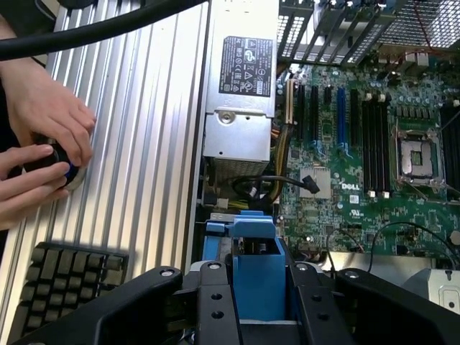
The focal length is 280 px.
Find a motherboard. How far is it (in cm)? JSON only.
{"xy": [376, 141], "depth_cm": 42.5}
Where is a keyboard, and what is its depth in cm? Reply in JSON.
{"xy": [66, 276], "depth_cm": 36.9}
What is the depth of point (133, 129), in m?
0.443
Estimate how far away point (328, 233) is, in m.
0.400
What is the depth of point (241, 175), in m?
0.328
